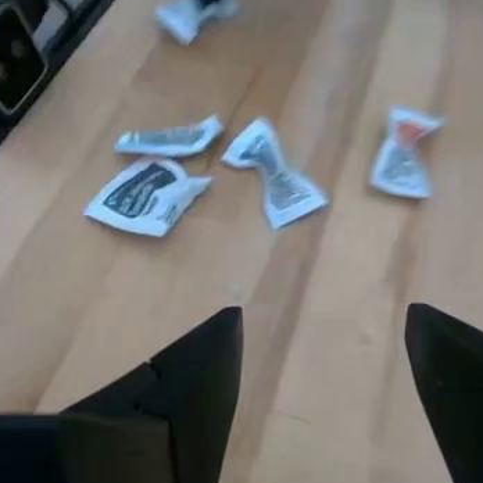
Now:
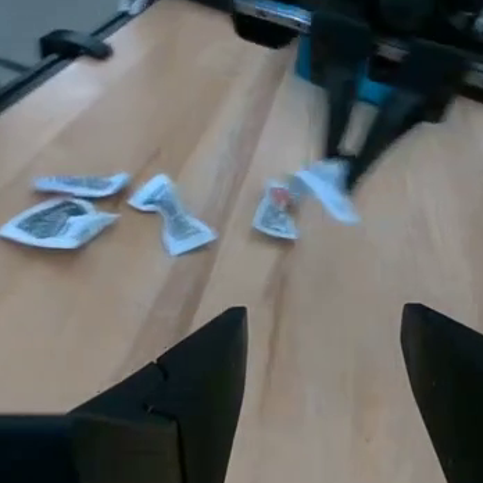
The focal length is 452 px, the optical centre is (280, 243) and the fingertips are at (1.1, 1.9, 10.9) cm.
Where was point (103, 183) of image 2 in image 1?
[193, 135]
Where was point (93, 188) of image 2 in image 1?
[183, 143]
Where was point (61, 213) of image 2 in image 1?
[147, 184]
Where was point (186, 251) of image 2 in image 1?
[291, 223]
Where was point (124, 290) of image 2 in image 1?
[220, 279]
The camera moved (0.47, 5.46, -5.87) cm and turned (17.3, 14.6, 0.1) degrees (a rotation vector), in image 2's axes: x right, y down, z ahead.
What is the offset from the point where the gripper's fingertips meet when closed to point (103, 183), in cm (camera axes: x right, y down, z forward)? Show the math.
Same point in image 1: (193, 135)
Lens distortion: small
With the camera's turn undone = (193, 135) rotated by (-17.3, -14.6, -0.1) degrees = (68, 271)
Disparity in y = 271 - 183 = 88 px
Pixels from centre = 271 - 243 = 28 px
Depth = (focal length · move down - pixels from centre · move ahead) / disparity = (452 · 5.46 - 28 · (-5.87)) / 88 = (2467.92 - (-164.36)) / 88 = 2632.28 / 88 = 29.9 cm
Right of the camera = (x - centre x) · depth / focal length = (103 - 280) · 29.9 / 452 = -11.7 cm
Down from the camera = (y - centre y) · depth / focal length = (183 - 243) · 29.9 / 452 = -4.0 cm
Offset = (right, down, depth) - fingertips = (-11.7, -4.0, 29.9) - (1.1, 1.9, 10.9) = (-12.8, -5.9, 19.0) cm
Between the fingers? no
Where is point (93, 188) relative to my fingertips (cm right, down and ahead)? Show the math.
Same point in image 1: (183, 143)
Lens distortion: small
With the camera's turn undone = (183, 143) rotated by (-17.3, -14.6, -0.1) degrees = (55, 279)
Disparity in y = 279 - 188 = 91 px
Pixels from centre = 279 - 243 = 36 px
Depth = (focal length · move down - pixels from centre · move ahead) / disparity = (452 · 5.46 - 36 · (-5.87)) / 91 = (2467.92 - (-211.32)) / 91 = 2679.24 / 91 = 29.4 cm
Right of the camera = (x - centre x) · depth / focal length = (93 - 280) · 29.4 / 452 = -12.2 cm
Down from the camera = (y - centre y) · depth / focal length = (188 - 243) · 29.4 / 452 = -3.6 cm
Offset = (right, down, depth) - fingertips = (-12.2, -3.6, 29.4) - (1.1, 1.9, 10.9) = (-13.3, -5.5, 18.5) cm
Between the fingers? no
